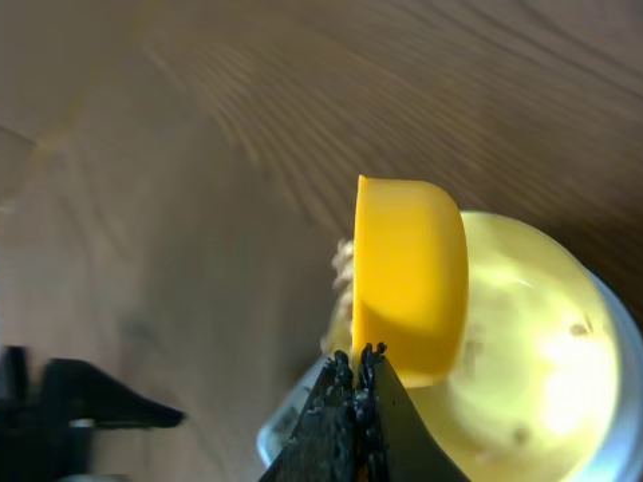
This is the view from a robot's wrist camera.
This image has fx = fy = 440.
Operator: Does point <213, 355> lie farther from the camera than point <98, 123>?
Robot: no
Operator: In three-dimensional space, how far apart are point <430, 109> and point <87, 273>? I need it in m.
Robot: approx 0.457 m
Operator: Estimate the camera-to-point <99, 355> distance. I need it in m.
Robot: That's 0.477 m.
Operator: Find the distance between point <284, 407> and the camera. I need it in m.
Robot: 0.294 m from the camera.
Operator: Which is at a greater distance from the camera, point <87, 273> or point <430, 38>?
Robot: point <87, 273>
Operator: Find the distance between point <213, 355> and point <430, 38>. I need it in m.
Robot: Around 0.324 m.
